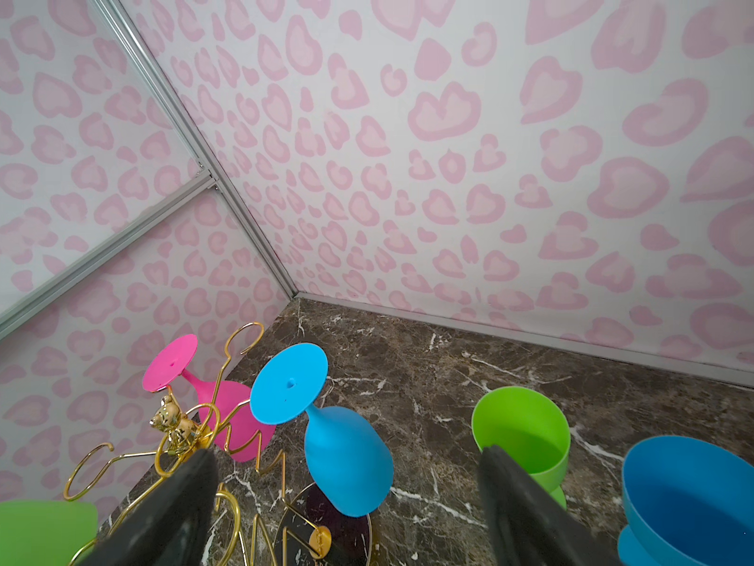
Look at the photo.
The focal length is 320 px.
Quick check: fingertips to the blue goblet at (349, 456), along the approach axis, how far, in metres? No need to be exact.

Approx. 0.14 metres.

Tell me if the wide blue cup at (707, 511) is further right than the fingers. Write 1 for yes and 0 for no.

1

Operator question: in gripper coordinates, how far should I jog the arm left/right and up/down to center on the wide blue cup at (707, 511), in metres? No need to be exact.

Right by 0.30 metres, down by 0.18 metres.

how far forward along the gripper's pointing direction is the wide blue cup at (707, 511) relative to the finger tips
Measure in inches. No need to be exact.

3 inches.

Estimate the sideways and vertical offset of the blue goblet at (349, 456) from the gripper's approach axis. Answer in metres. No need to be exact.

Right by 0.01 metres, down by 0.18 metres.

